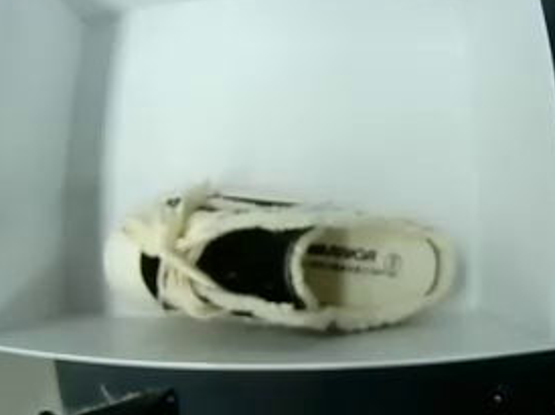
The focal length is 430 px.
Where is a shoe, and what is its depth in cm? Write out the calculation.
Location: (205, 256)
Edges: (271, 321), (288, 203)
Size in pixels = √((288 − 271)² + (321 − 203)²) = 119 px
True size ≈ 7.4 cm
Depth = focal length × true size / size in pixels = 430 × 7.4 / 119 = 26.7 cm
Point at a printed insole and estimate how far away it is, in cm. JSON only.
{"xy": [363, 268], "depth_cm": 31.8}
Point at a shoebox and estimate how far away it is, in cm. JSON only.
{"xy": [183, 43], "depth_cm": 34.0}
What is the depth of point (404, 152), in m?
0.343
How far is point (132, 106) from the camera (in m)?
0.341
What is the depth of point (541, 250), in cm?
23.1
